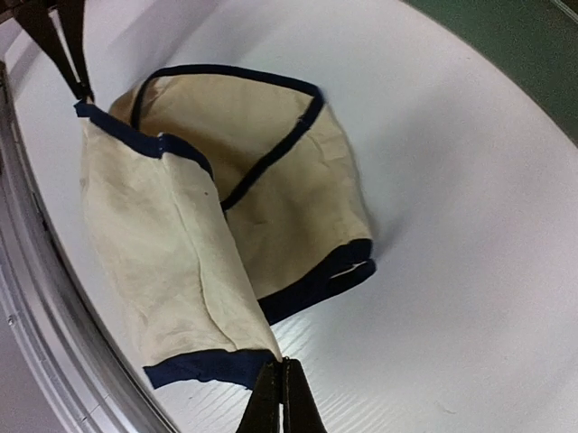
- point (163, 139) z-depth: 122 mm.
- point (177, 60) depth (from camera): 221 mm.
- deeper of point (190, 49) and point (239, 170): Point (190, 49).
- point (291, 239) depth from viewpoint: 175 mm.
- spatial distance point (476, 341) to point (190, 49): 290 mm.
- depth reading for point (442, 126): 167 mm.
